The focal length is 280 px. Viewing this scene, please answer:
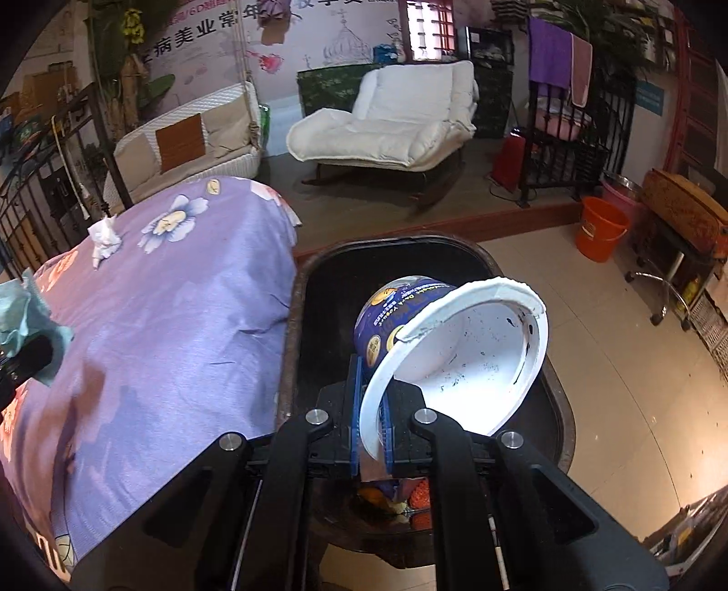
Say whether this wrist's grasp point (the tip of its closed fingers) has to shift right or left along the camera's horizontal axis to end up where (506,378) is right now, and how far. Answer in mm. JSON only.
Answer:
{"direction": "right", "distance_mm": 66}

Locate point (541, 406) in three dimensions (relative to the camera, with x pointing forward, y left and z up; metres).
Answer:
(0.175, -0.133, -0.087)

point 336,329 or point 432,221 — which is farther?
point 432,221

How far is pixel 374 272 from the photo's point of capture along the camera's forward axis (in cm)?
33.1

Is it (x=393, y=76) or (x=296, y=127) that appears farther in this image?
(x=393, y=76)

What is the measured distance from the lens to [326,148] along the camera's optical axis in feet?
3.659

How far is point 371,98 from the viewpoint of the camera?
1498 mm

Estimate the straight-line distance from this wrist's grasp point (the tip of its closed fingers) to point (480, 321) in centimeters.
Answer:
5.8

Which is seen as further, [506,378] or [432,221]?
[432,221]

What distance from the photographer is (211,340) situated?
18.1 cm

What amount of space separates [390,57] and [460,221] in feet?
5.753

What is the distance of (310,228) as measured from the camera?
1.196 m

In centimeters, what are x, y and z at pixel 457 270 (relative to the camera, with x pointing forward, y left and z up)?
(31.4, -10.2, 2.8)

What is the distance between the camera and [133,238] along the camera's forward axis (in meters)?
0.344

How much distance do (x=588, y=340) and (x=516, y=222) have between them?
0.699 m

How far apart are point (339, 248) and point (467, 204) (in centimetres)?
115.1

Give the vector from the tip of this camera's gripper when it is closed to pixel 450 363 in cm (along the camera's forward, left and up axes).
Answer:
(1.4, -4.2, -0.1)

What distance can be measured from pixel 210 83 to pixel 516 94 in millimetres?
2775

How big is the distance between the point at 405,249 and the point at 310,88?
207.7cm

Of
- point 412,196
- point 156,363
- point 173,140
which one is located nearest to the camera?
point 156,363

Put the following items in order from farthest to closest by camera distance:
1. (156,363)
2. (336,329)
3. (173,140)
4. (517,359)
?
(173,140) > (336,329) > (156,363) > (517,359)

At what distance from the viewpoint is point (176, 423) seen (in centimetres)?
13.7

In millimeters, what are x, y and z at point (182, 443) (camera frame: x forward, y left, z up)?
(132, 121, -97)

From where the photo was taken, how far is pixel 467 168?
5.236 ft

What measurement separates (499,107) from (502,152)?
48.01 inches

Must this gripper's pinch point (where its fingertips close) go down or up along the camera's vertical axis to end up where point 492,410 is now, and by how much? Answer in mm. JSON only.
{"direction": "down", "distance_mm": 21}

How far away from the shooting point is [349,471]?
0.203ft
